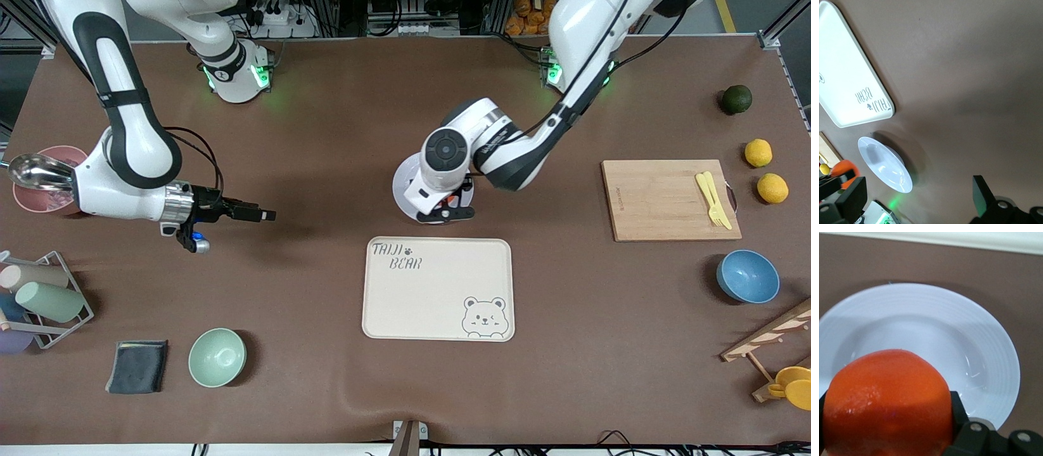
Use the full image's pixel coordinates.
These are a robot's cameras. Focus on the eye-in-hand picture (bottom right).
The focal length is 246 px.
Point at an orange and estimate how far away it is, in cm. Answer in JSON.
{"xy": [886, 405], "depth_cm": 11.6}
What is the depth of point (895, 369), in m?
0.127
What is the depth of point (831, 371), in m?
0.255
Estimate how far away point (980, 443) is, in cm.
9.9
